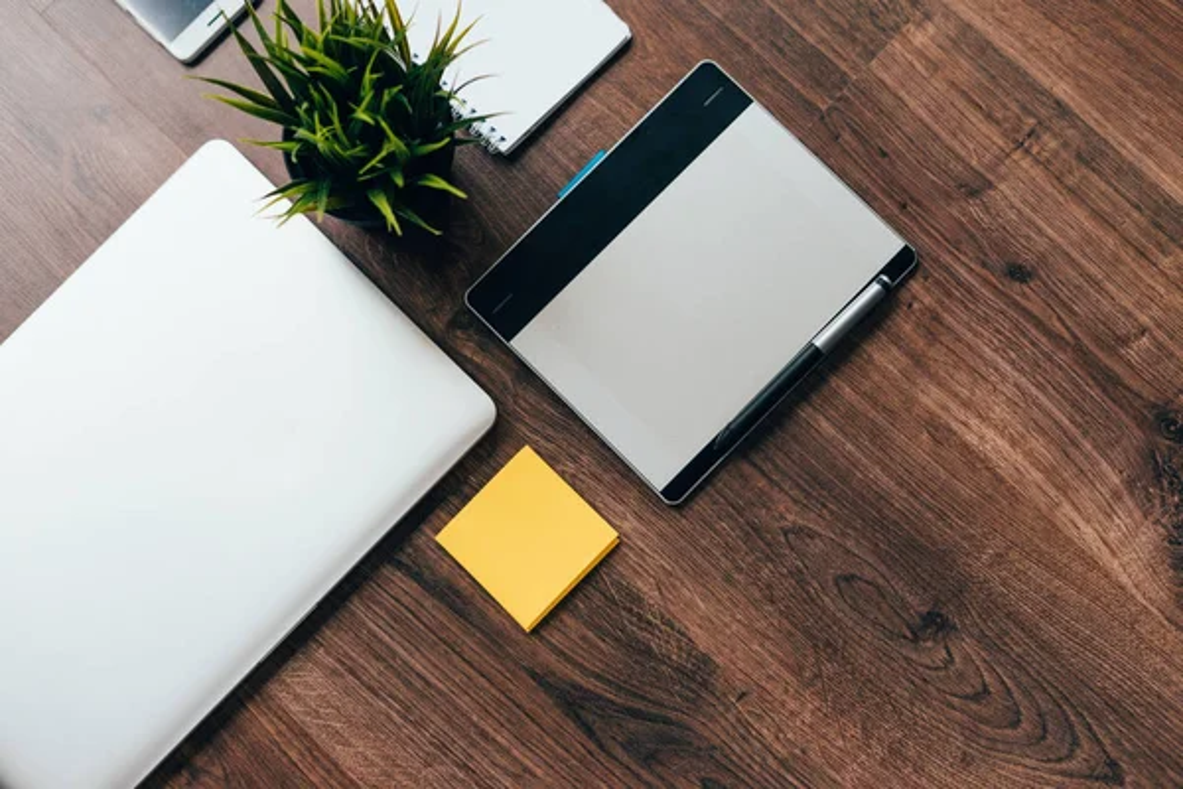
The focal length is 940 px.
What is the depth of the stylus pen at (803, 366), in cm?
71.3
